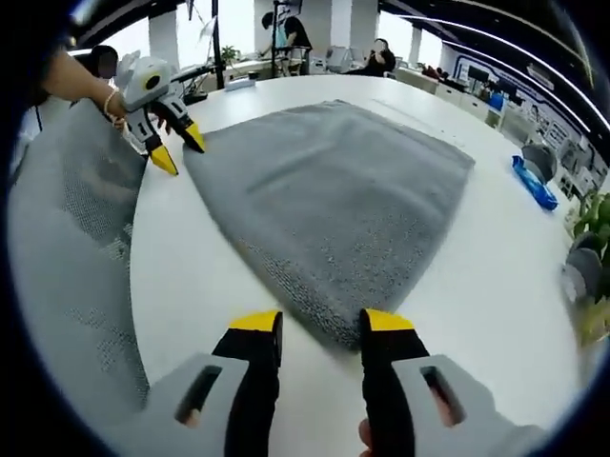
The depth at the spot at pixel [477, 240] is 6 inches.
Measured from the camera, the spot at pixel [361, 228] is 7 inches away.
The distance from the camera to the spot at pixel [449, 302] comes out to 5 inches.
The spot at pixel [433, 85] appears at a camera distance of 85 inches.
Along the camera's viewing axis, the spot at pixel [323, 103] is 16 inches out.
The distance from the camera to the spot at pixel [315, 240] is 6 inches.
